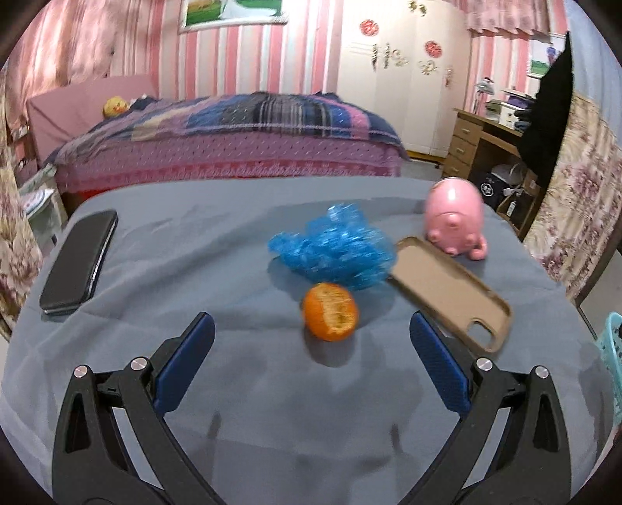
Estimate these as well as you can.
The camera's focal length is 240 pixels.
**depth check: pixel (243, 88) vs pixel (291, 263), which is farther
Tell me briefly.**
Of pixel (243, 88) and pixel (291, 263), the one with the larger depth is pixel (243, 88).

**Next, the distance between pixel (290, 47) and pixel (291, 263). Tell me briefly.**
The 3D distance between pixel (290, 47) and pixel (291, 263) comes to 3.0 m.

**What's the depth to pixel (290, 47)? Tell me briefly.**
Relative to the camera, pixel (290, 47) sits at a depth of 2.1 m.

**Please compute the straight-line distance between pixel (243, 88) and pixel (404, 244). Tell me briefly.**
A string stretched from pixel (243, 88) to pixel (404, 244) would measure 3.0 m.

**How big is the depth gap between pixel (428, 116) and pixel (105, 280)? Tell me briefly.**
Taking pixel (105, 280) as the reference, pixel (428, 116) is farther away by 2.0 m.

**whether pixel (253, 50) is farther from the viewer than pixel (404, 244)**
yes

